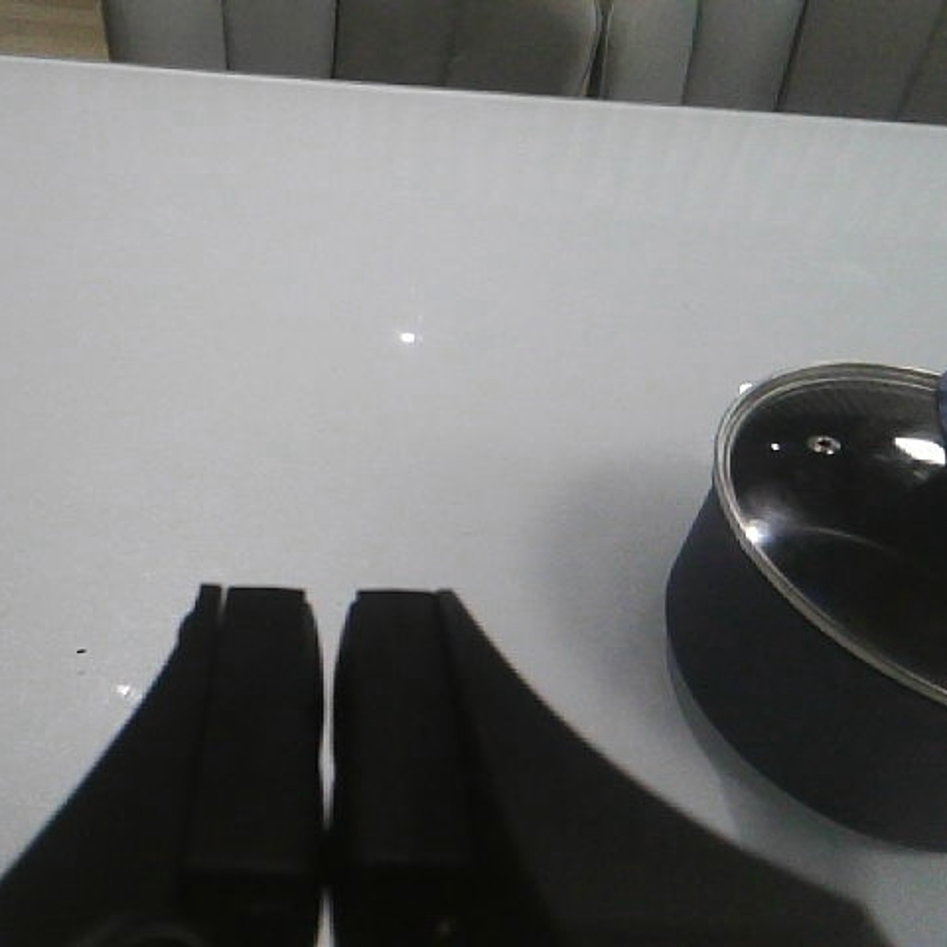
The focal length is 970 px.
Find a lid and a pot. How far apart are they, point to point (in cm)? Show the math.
Lid: at (800, 438), depth ≈ 39.4 cm
Pot: at (788, 679), depth ≈ 33.1 cm
Difference across the image ≈ 8.8 cm
Depth difference = 39.4 - 33.1 = 6.3 cm
Distance = √(difference across the image² + depth difference²) = √(8.8² + 6.3²) = 10.8 cm
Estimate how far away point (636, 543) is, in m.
0.449
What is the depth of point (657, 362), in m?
0.557
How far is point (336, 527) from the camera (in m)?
0.445
